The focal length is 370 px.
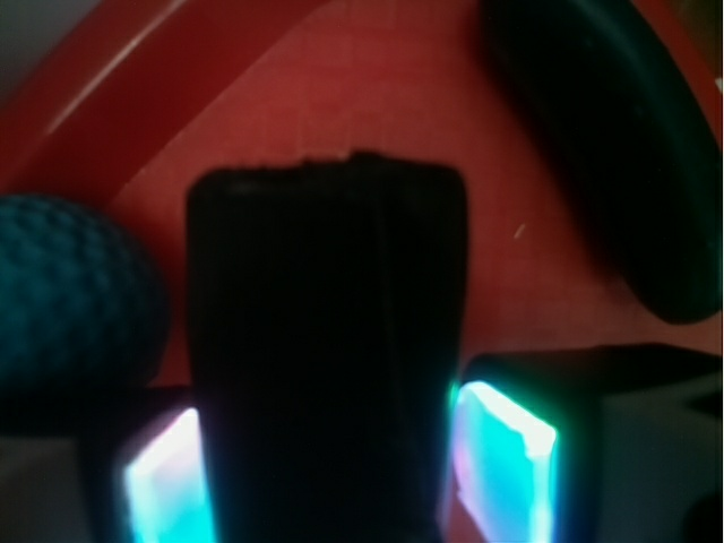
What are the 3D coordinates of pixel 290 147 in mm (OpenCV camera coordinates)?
(-11, -25, 73)

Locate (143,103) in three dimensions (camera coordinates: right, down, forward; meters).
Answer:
(-0.035, -0.030, 0.063)

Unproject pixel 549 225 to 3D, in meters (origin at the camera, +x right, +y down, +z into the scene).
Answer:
(0.043, -0.011, 0.076)

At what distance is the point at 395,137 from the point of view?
74 mm

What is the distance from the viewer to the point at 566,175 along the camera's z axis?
75 mm

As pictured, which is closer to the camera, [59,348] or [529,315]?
[59,348]

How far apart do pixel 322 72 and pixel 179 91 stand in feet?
0.09

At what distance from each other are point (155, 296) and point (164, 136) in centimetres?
3.2

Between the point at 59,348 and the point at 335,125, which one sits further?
the point at 335,125

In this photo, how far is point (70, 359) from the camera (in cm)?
4.8

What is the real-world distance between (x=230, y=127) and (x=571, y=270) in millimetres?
76

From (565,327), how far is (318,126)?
0.219ft

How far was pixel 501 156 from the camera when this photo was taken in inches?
2.94

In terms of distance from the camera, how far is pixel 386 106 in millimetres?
73

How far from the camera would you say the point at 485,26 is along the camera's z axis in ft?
0.21

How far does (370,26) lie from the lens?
0.07 meters

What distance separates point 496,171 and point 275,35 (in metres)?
0.05

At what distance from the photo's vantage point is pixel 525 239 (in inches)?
3.01

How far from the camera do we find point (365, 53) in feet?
0.24

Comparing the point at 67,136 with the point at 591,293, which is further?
the point at 591,293

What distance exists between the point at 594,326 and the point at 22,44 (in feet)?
0.45
